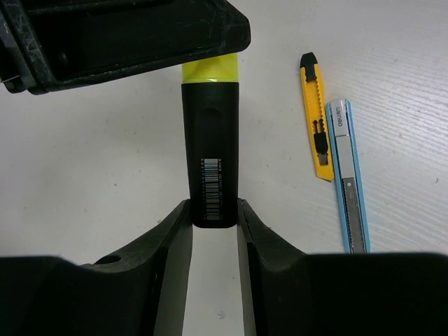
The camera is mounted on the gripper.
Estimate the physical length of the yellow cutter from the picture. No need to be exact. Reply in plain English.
The span of the yellow cutter along its longest direction is 4 inches.

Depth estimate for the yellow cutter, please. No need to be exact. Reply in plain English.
The range from the camera to the yellow cutter is 9 inches.

